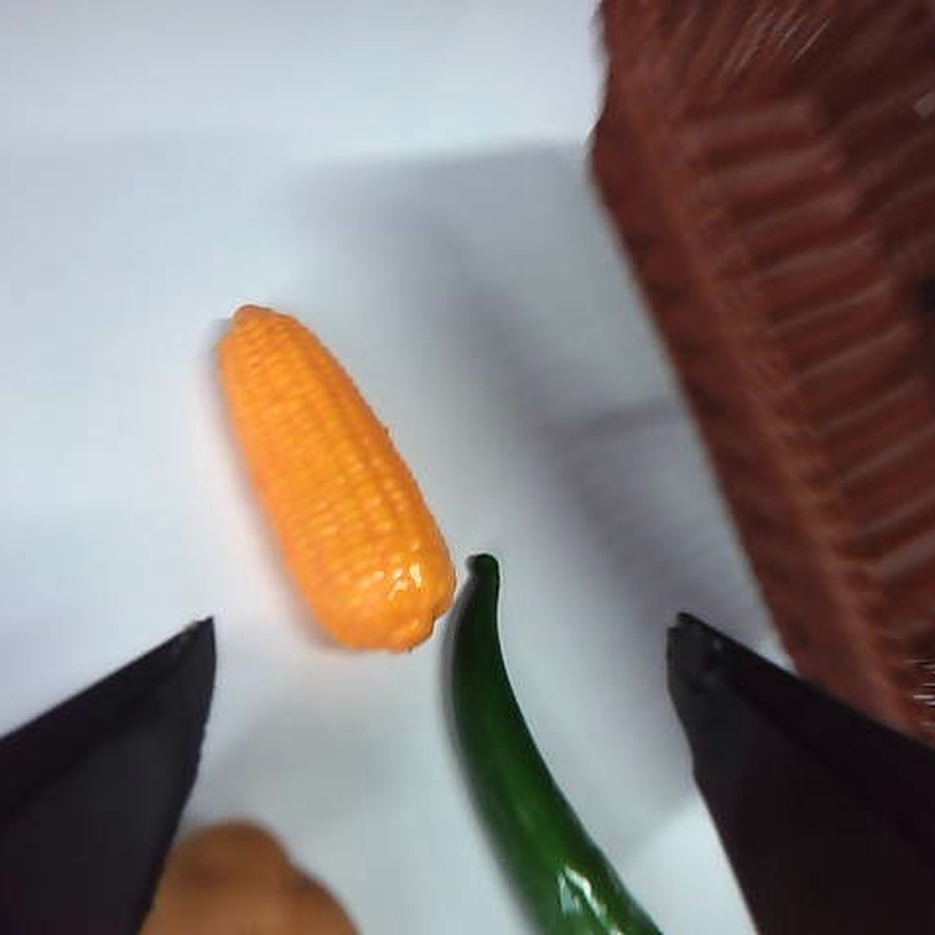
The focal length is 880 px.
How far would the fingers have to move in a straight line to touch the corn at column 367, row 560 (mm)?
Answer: about 138 millimeters
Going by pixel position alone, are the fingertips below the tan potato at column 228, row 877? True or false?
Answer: false
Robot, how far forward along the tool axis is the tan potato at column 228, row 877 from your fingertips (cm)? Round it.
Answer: about 4 centimeters
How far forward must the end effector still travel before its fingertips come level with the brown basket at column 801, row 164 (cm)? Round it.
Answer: about 27 centimeters
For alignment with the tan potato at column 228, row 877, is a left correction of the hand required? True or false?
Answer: true
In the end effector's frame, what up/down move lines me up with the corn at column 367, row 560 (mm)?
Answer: down: 48 millimeters
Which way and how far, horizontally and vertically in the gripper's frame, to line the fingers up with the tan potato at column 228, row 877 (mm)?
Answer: left: 50 millimeters / down: 88 millimeters
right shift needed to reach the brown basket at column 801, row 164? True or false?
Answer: true
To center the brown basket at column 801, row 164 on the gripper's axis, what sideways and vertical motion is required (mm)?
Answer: right: 145 millimeters / up: 61 millimeters
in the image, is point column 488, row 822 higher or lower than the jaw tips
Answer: lower
